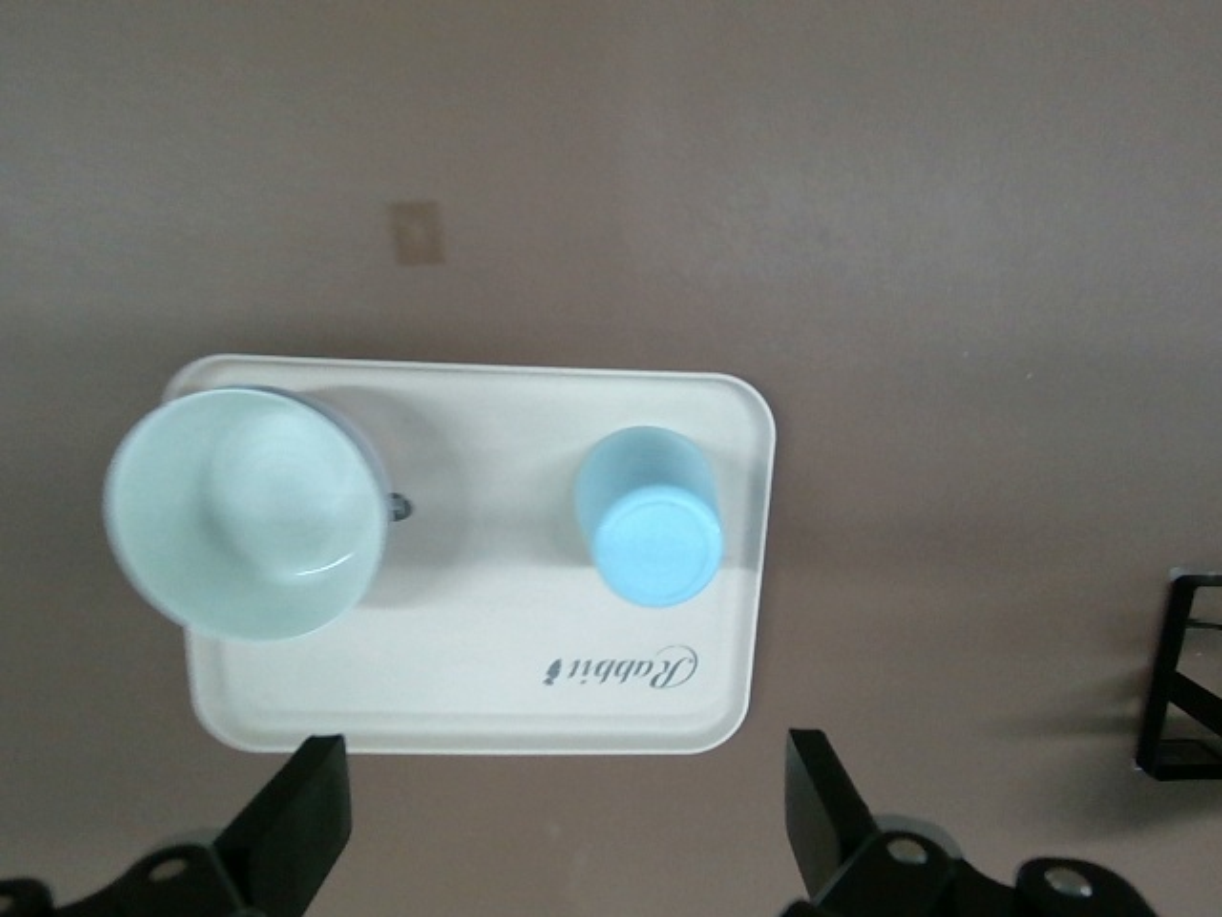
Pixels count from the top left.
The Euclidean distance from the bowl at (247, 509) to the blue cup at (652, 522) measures 8.3 in.
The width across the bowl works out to 4.8 in.
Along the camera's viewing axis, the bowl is 14.6 in out.
